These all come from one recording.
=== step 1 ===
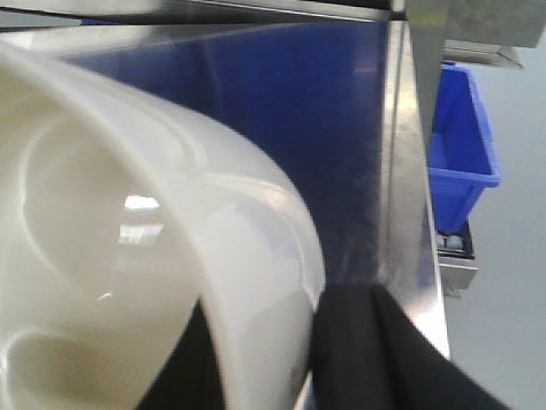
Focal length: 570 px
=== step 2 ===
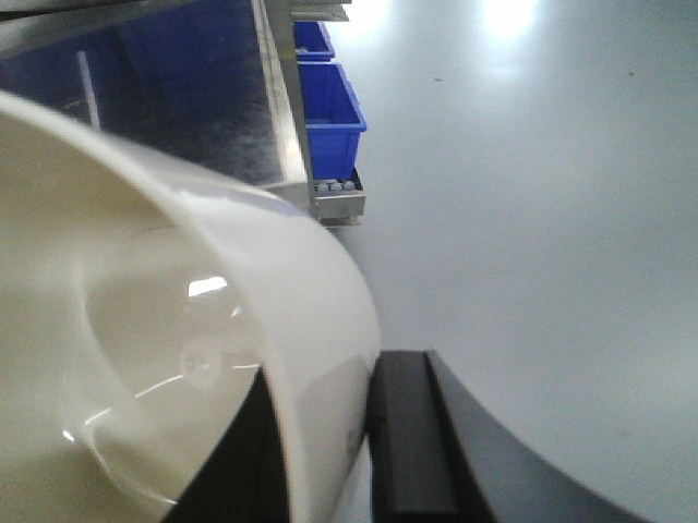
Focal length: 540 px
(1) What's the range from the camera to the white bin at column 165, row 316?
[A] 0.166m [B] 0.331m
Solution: A
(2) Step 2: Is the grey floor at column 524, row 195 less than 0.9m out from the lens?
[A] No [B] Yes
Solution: A
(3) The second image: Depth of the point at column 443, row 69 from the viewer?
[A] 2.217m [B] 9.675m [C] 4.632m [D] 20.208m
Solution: A
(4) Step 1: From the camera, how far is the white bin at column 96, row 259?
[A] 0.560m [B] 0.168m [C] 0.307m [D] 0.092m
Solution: B
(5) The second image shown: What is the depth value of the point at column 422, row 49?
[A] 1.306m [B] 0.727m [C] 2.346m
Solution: C
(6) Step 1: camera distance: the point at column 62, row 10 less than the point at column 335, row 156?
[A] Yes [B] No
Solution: B
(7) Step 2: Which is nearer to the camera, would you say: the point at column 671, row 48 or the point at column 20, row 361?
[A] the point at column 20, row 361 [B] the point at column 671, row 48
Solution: A
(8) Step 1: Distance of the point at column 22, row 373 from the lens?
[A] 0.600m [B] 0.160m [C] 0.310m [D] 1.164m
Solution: B
